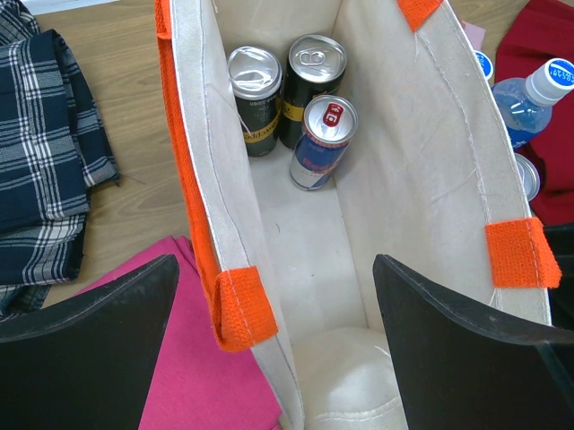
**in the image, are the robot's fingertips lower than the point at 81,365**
No.

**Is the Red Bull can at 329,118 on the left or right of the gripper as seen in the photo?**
Right.

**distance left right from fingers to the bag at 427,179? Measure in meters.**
0.113 m right.

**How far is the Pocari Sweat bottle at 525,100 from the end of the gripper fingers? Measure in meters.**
0.283 m.

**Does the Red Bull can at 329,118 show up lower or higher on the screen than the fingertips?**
Higher.

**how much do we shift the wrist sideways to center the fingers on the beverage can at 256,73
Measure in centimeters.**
2.3 cm left.

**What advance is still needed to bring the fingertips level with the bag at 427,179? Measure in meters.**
0.116 m.

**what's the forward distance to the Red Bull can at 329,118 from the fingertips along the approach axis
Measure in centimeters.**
20.1 cm.

